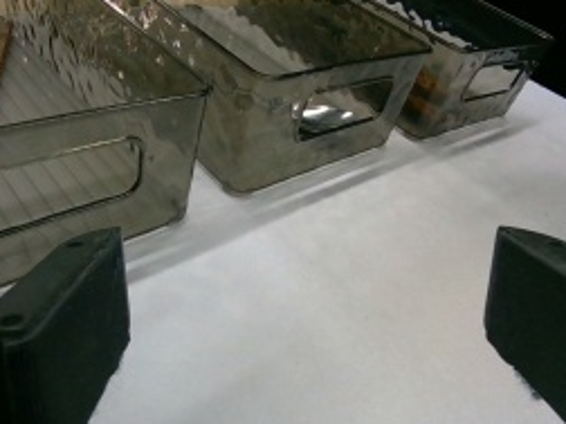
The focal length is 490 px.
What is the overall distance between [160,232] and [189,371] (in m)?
0.080

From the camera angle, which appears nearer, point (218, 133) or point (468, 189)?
point (218, 133)

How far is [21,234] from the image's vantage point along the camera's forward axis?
0.186 m

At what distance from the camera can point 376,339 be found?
0.748 feet

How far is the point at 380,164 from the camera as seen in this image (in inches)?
13.75

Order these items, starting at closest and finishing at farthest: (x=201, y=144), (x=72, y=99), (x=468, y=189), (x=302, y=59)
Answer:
1. (x=201, y=144)
2. (x=72, y=99)
3. (x=468, y=189)
4. (x=302, y=59)

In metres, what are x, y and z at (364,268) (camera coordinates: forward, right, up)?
(0.264, 0.044, -0.030)

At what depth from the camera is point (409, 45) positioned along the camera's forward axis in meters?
0.331

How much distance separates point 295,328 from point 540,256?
0.148 metres

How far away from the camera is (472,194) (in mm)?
351

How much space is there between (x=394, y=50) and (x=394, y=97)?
1.51 inches

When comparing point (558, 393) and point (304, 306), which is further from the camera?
point (304, 306)

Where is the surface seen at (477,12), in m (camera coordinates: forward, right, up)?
(0.470, 0.184, 0.190)

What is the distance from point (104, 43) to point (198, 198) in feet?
0.325

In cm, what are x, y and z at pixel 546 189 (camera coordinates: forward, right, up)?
(38.5, 20.5, 1.7)

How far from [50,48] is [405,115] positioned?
0.859 feet

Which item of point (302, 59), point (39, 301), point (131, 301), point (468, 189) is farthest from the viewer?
point (302, 59)

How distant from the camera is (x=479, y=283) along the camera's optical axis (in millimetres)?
278

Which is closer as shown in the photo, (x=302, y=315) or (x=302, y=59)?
(x=302, y=315)

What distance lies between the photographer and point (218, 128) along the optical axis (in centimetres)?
26.8

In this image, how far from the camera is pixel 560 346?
0.268 feet

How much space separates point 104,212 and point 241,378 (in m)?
0.092

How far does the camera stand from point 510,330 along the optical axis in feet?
0.303
